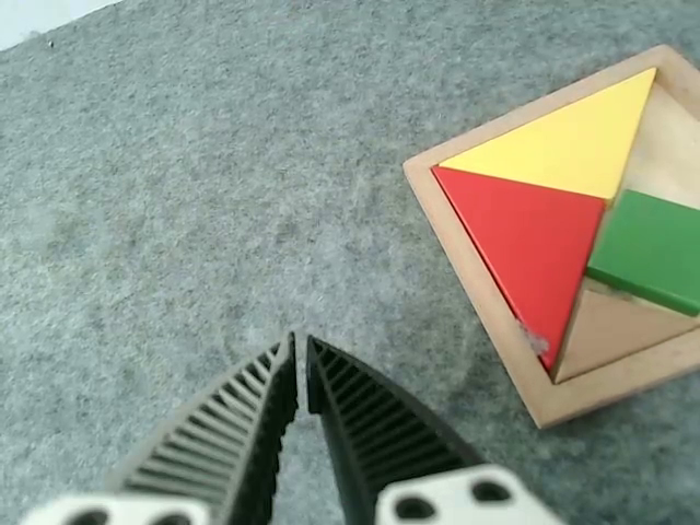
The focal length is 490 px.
[request] what is distance of the tray at column 479, row 279 to the camera
[reply] 181 millimeters
[request] How far from the camera would you say pixel column 481, row 374 is?
[reply] 173 millimeters
[request] Can you tell how far pixel column 594, row 397 is from the camera?
[reply] 153 millimeters
[request] Along the viewing direction, how far away is pixel column 327, row 269?
[reply] 213 millimeters
[request] Range to pixel column 555, row 208?
[reply] 184 millimeters
[request] Which one is deeper in the image, pixel column 588, row 247 or pixel column 258, row 392?
[reply] pixel column 588, row 247
